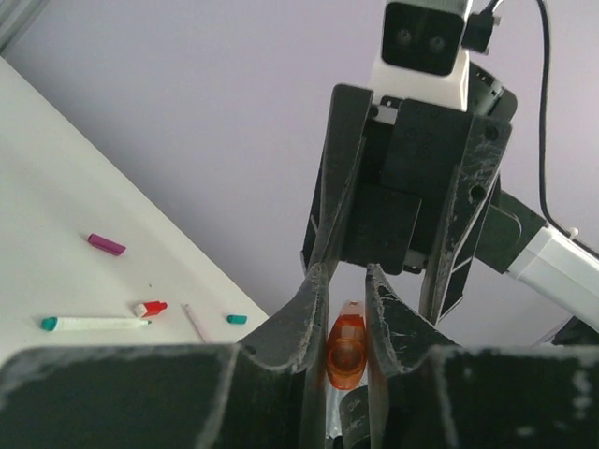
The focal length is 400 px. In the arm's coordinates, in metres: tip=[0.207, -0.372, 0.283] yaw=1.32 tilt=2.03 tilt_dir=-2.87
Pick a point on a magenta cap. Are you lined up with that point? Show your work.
Magenta cap: pixel (106, 243)
Where the gripper would land if it went straight down: below the picture
Offset right in the picture ≈ -0.156 m
Offset up in the picture ≈ 0.322 m
Picture right, in the arm's axes = (cos(yaw), sin(yaw)) = (cos(1.32), sin(1.32)) = (0.248, 0.969)
Picture up, in the arm's axes = (-sin(yaw), cos(yaw)) = (-0.969, 0.248)
Move = offset right * picture right + offset up * picture up = -0.156 * (0.248, 0.969) + 0.322 * (-0.969, 0.248) = (-0.351, -0.071) m
New position = tip + move = (0.207, -0.372) + (-0.351, -0.071) = (-0.144, -0.443) m
Length of the move = sqrt((-0.351)^2 + (-0.071)^2) = 0.358 m
Lined up (within 0.02 m)? 0.358 >= 0.02, so no
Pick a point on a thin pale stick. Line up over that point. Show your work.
Thin pale stick: pixel (197, 323)
Where the gripper would land if it went straight down: below the picture
Offset right in the picture ≈ -0.012 m
Offset up in the picture ≈ 0.338 m
Picture right, in the arm's axes = (cos(yaw), sin(yaw)) = (cos(1.32), sin(1.32)) = (0.248, 0.969)
Picture up, in the arm's axes = (-sin(yaw), cos(yaw)) = (-0.969, 0.248)
Move = offset right * picture right + offset up * picture up = -0.012 * (0.248, 0.969) + 0.338 * (-0.969, 0.248) = (-0.330, 0.072) m
New position = tip + move = (0.207, -0.372) + (-0.330, 0.072) = (-0.123, -0.300) m
Length of the move = sqrt((-0.330)^2 + 0.072^2) = 0.338 m
Already lined up (within 0.02 m)? 0.338 >= 0.02, so no
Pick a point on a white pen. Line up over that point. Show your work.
White pen: pixel (95, 324)
Where the gripper would land if it went straight down: below the picture
Offset right in the picture ≈ -0.086 m
Offset up in the picture ≈ 0.218 m
Picture right, in the arm's axes = (cos(yaw), sin(yaw)) = (cos(1.32), sin(1.32)) = (0.248, 0.969)
Picture up, in the arm's axes = (-sin(yaw), cos(yaw)) = (-0.969, 0.248)
Move = offset right * picture right + offset up * picture up = -0.086 * (0.248, 0.969) + 0.218 * (-0.969, 0.248) = (-0.233, -0.029) m
New position = tip + move = (0.207, -0.372) + (-0.233, -0.029) = (-0.026, -0.401) m
Length of the move = sqrt((-0.233)^2 + (-0.029)^2) = 0.235 m
Already lined up (within 0.02 m)? 0.235 >= 0.02, so no
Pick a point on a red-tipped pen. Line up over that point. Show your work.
Red-tipped pen: pixel (150, 307)
Where the gripper would land if it went straight down: below the picture
Offset right in the picture ≈ -0.065 m
Offset up in the picture ≈ 0.286 m
Picture right, in the arm's axes = (cos(yaw), sin(yaw)) = (cos(1.32), sin(1.32)) = (0.248, 0.969)
Picture up, in the arm's axes = (-sin(yaw), cos(yaw)) = (-0.969, 0.248)
Move = offset right * picture right + offset up * picture up = -0.065 * (0.248, 0.969) + 0.286 * (-0.969, 0.248) = (-0.293, 0.008) m
New position = tip + move = (0.207, -0.372) + (-0.293, 0.008) = (-0.086, -0.364) m
Length of the move = sqrt((-0.293)^2 + 0.008^2) = 0.293 m
Already lined up (within 0.02 m)? 0.293 >= 0.02, so no
